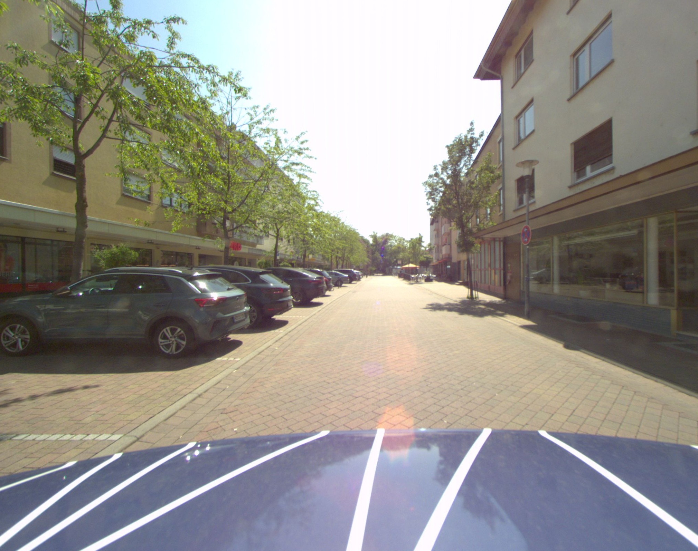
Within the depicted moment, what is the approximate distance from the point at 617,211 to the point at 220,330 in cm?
974

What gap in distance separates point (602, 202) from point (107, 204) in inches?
789

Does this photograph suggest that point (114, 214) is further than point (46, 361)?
Yes

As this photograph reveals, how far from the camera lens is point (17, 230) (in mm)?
12887

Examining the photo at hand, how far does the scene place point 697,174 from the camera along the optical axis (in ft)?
13.9

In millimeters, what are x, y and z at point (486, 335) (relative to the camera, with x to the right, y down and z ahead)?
(3479, 1506, 7507)

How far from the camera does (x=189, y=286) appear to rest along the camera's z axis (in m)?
6.20

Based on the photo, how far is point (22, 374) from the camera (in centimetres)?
557

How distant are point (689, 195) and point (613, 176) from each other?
2.22 metres

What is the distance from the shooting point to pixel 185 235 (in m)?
22.6

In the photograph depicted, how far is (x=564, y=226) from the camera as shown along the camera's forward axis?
971cm

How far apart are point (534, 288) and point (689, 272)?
511 centimetres

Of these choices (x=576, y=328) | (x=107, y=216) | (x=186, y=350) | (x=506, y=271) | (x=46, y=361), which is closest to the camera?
(x=186, y=350)

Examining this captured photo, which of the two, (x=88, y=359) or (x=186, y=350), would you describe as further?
(x=88, y=359)

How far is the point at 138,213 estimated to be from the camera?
729 inches

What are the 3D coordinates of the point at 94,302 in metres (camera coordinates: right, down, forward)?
(-4.69, 0.52, 6.48)

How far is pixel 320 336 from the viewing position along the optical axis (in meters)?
8.12

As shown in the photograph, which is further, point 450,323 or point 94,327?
point 450,323

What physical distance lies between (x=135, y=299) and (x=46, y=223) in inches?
349

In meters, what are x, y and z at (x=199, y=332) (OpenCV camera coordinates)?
(-2.45, 0.97, 5.62)

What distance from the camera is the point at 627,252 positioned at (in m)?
13.2

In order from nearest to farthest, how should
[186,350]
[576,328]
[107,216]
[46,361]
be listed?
[186,350], [46,361], [576,328], [107,216]

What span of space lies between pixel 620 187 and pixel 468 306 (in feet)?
27.2
